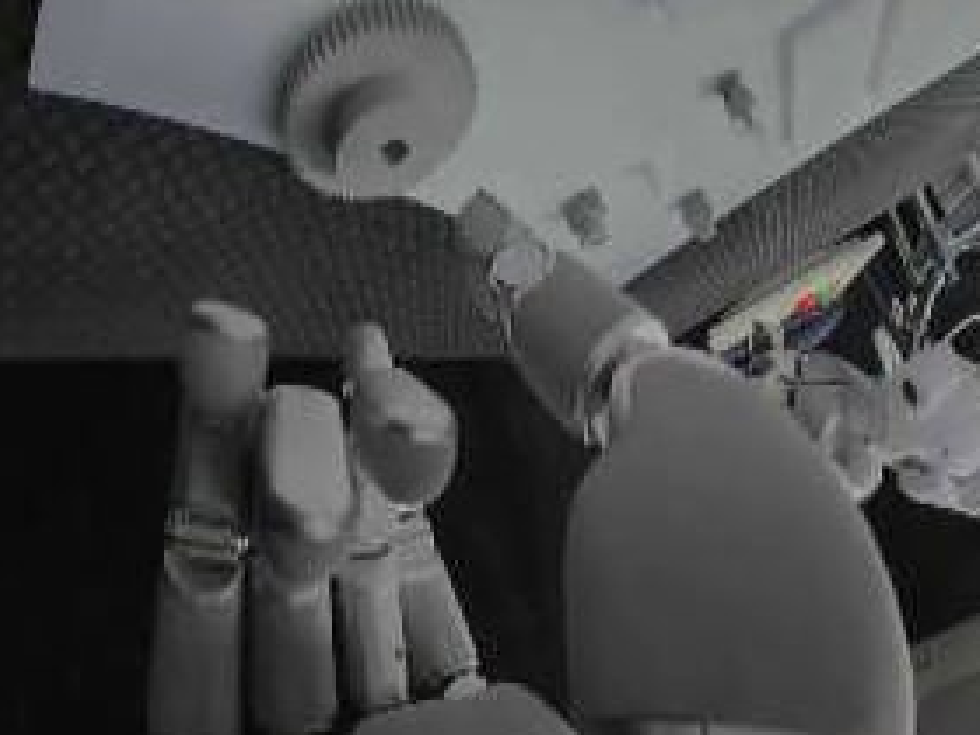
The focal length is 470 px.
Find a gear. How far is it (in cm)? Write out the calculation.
Location: (376, 96)
Endpoints: (378, 1), (378, 197)
Span in the image = 197 - 1 = 196 px
Real span ≈ 4.8 cm
Distance from the camera = focal length · real span / span in the image = 470 · 4.8 / 196 = 11.5 cm
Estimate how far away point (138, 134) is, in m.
0.106
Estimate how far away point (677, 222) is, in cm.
31.7
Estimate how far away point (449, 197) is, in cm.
19.6
